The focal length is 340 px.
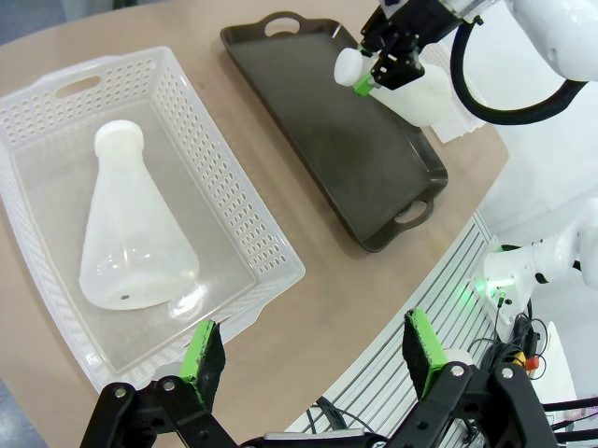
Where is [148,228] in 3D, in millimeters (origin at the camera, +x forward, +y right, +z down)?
(241, -115, 0)

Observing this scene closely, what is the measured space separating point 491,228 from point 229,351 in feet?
5.291

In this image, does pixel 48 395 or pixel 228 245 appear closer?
pixel 48 395

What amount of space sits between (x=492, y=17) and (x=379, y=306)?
135.3 centimetres

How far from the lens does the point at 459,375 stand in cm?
8.9

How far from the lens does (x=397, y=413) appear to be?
57.2 centimetres

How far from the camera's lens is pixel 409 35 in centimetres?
34.0

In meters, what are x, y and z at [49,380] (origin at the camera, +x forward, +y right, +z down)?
(0.229, -0.231, 0.141)

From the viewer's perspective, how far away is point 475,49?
1.178 metres

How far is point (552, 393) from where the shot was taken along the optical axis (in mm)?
808

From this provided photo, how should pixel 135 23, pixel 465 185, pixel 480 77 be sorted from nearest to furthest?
pixel 135 23 < pixel 465 185 < pixel 480 77

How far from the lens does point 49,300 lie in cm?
19.6

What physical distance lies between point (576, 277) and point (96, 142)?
1.771 meters

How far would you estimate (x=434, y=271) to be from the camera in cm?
72.5

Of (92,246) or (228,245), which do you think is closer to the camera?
(92,246)

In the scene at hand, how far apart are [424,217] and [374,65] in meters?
0.237

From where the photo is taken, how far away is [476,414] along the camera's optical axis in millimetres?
90

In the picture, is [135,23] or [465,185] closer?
[135,23]

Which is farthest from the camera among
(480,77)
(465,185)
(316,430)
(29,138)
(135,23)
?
(480,77)

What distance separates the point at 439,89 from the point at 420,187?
18.1 cm

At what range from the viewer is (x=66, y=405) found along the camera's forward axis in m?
0.230

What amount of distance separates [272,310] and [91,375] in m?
0.210

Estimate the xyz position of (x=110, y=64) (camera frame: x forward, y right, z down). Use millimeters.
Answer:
(275, -188, -164)
